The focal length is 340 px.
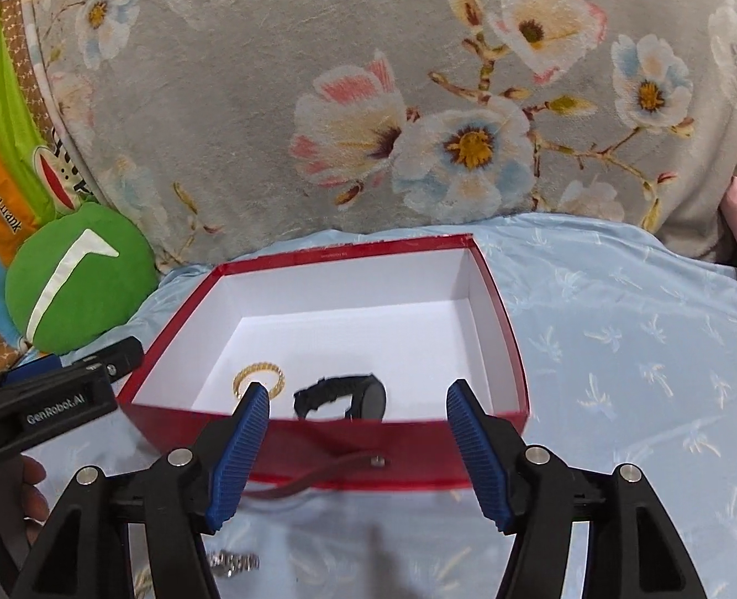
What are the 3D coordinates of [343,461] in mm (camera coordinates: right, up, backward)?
(-16, -105, -206)

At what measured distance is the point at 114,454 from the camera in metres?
0.28

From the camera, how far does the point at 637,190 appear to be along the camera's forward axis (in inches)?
15.96

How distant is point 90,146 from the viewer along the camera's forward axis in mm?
451

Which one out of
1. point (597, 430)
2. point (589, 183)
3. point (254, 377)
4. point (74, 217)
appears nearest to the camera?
point (597, 430)

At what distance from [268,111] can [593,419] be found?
0.53 meters

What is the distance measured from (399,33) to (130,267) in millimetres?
629

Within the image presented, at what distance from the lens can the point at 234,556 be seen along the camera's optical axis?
189 millimetres

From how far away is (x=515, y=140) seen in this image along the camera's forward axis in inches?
16.32

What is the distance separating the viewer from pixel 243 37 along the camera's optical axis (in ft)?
1.09

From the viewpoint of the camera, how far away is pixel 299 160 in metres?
0.47

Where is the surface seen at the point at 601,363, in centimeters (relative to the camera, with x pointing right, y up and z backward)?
(24.7, -6.6, -29.8)

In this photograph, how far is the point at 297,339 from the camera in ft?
1.35

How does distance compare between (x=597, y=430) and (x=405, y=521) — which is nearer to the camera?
(x=405, y=521)

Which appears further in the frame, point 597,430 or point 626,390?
point 626,390

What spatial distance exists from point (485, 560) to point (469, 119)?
0.48 metres

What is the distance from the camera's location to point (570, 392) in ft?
0.92

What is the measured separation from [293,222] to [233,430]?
1.683 feet

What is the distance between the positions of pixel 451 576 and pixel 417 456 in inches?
3.67

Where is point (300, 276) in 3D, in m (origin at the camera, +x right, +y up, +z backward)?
(-0.085, 0.029, -0.423)

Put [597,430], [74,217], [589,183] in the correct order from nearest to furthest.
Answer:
1. [597,430]
2. [589,183]
3. [74,217]

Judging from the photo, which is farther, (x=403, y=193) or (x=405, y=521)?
(x=403, y=193)

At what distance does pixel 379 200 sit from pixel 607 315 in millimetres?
367
